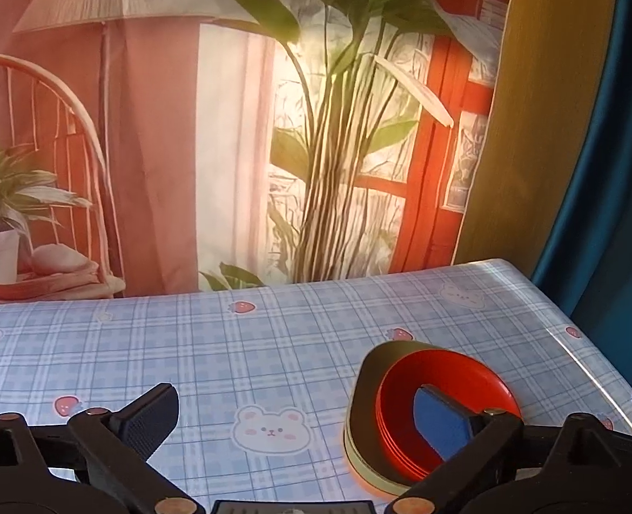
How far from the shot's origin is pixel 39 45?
0.335m

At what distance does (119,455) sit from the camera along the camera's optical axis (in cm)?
6.9

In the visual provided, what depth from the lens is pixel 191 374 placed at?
0.361 m

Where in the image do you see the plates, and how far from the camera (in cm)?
(364, 414), 28.7 cm

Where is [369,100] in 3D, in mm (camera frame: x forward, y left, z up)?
(474, -68, 194)

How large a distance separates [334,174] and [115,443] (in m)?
0.479

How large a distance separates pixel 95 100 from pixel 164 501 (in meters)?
0.468

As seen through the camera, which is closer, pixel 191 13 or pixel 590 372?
pixel 191 13

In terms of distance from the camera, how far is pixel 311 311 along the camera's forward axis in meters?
0.467

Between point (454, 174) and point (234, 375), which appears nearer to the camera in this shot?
point (234, 375)

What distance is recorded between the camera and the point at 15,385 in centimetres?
30.2

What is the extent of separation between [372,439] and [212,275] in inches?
14.72

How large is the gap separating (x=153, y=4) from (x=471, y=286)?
0.549m

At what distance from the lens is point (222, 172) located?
49.2 cm

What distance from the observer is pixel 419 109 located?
1.626 feet

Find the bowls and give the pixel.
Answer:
[442, 388]

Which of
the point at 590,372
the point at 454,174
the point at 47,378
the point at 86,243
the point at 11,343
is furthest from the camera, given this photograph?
the point at 454,174

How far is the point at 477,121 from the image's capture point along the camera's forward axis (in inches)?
20.27

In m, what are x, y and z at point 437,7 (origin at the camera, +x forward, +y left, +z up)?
(0.422, -0.156, 0.316)
